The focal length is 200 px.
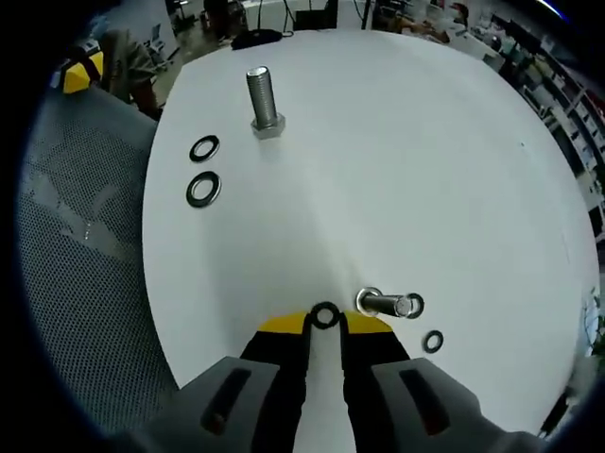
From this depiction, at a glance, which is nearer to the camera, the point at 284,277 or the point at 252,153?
the point at 284,277

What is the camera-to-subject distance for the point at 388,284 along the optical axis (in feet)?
0.437

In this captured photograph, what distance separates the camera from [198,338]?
114 millimetres

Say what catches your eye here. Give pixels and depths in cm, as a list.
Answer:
- dark washer [325,315]: 12.6 cm
- upright threaded stud [263,99]: 13.9 cm

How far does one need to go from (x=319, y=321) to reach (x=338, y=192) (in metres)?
0.098

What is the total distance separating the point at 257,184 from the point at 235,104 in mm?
133

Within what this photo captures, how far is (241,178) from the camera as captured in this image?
0.160m

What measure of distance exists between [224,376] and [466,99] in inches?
18.44

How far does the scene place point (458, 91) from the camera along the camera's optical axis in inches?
9.76

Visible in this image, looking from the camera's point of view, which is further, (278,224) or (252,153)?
(252,153)

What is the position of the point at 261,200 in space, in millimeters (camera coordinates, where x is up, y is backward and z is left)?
(20, -153, 44)

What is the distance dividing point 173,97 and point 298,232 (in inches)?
13.03

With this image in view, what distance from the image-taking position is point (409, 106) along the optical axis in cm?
20.6

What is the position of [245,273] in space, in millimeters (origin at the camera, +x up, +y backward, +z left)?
(-34, -134, 51)

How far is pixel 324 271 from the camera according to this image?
0.447 ft

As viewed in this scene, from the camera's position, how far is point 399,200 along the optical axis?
0.513ft

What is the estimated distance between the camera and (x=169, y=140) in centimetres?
18.1

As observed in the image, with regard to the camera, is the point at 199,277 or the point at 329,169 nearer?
the point at 199,277
